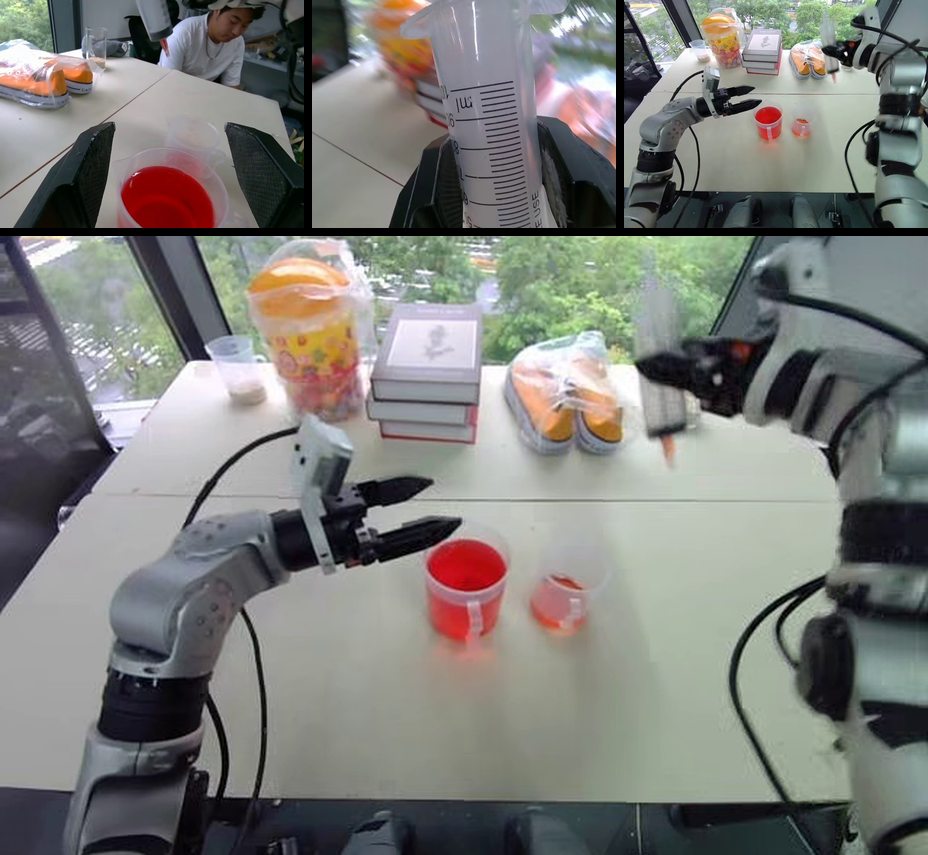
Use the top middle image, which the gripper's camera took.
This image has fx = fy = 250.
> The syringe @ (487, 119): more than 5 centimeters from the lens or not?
yes
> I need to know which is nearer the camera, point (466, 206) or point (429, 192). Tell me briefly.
Looking at point (466, 206) and point (429, 192), the camera sits closer to point (429, 192).
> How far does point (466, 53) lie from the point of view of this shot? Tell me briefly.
The estimated depth of point (466, 53) from the camera is 7.9 centimeters.
